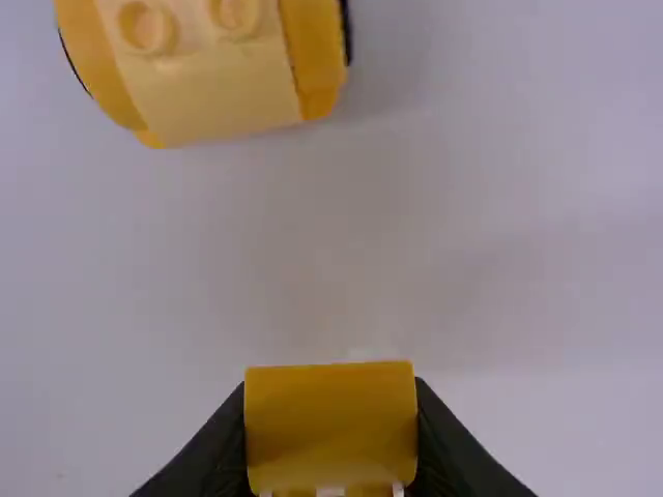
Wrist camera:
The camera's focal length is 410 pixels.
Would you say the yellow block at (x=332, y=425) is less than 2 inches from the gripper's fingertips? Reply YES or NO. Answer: YES
